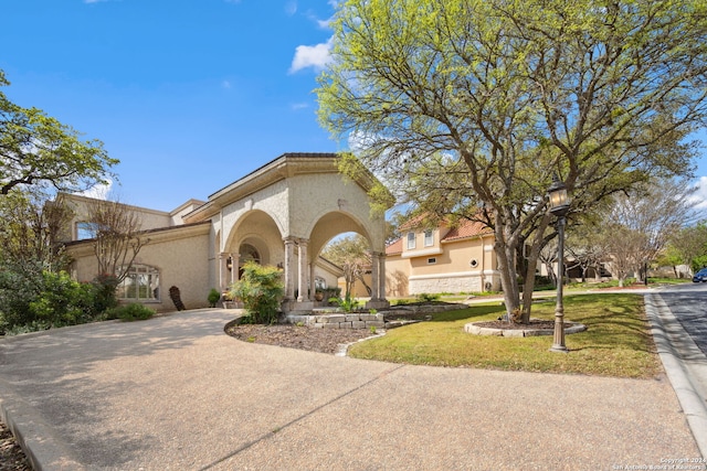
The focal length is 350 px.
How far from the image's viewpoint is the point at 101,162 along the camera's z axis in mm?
14156

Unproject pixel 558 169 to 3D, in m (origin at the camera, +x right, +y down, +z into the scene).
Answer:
(5.65, -1.83, 9.69)

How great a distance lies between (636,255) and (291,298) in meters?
22.3

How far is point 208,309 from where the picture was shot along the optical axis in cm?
1502

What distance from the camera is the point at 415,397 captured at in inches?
170

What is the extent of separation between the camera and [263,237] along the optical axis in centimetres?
1869

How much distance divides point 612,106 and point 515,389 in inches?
242

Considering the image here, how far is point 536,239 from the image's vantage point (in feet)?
28.2

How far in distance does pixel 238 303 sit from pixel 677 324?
588 inches

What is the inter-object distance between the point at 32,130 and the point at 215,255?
8249 mm

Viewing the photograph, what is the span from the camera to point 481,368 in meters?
5.72

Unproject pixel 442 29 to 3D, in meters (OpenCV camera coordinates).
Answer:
(1.78, -4.13, 7.02)

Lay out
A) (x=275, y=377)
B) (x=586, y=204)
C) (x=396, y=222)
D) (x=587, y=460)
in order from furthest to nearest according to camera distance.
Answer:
(x=396, y=222), (x=586, y=204), (x=275, y=377), (x=587, y=460)

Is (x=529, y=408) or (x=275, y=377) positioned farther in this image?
(x=275, y=377)

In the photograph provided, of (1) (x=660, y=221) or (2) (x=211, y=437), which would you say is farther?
(1) (x=660, y=221)

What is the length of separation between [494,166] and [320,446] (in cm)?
810

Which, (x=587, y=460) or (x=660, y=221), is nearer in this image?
(x=587, y=460)

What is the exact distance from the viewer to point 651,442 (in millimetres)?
3094

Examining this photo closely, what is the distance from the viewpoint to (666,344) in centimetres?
661

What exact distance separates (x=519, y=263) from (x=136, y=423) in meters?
14.5

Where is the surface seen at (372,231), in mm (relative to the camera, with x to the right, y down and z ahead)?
(833, -190, 15125)

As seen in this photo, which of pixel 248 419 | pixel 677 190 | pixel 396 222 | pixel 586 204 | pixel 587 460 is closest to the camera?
pixel 587 460

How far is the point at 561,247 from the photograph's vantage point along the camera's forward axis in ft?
22.5
